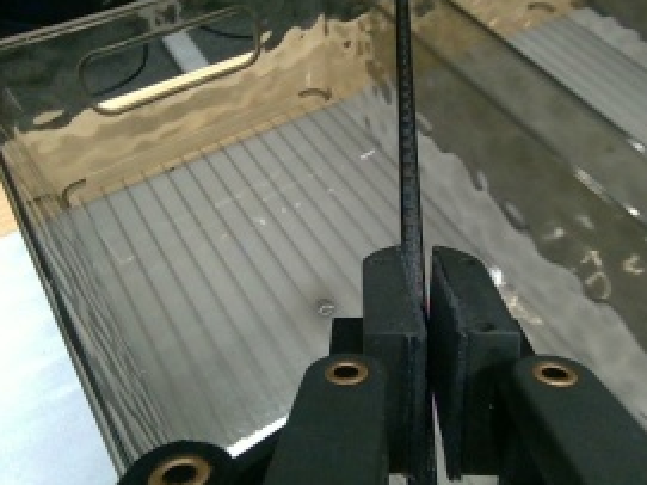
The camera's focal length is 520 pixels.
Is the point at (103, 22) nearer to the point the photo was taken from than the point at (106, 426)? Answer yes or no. no
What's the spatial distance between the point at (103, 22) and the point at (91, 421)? About 15.7 centimeters.
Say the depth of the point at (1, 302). It's roughly 23.0 centimeters from the lens.
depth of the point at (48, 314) 22.5 centimeters, roughly.
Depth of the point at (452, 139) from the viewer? 21.7 centimeters, roughly.
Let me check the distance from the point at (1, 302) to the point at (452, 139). Close to 20.2 centimeters.
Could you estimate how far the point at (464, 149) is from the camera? Depth: 21.2 centimeters.
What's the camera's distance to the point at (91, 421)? 19.9 centimeters, roughly.
